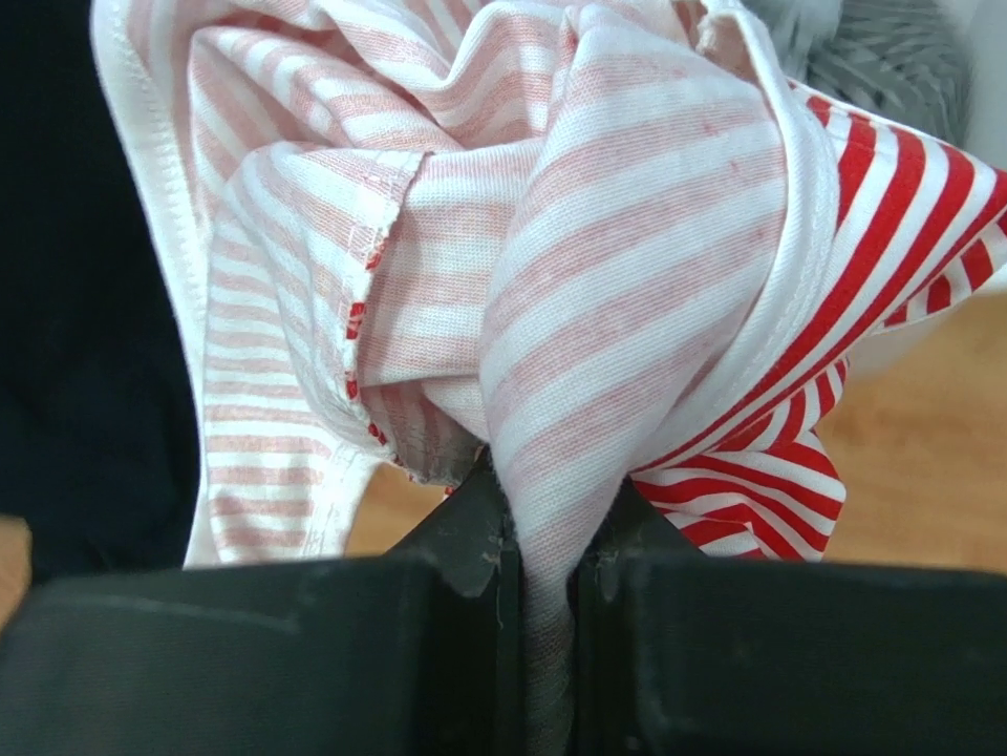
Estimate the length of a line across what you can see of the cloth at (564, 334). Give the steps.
Real span ≈ 19.3 cm
Edges: (96, 47), (841, 505)
Span in pixels = √((841 − 96)² + (505 − 47)²) = 875 px
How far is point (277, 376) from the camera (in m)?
0.155
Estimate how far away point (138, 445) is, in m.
0.412
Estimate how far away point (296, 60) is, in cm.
12.9
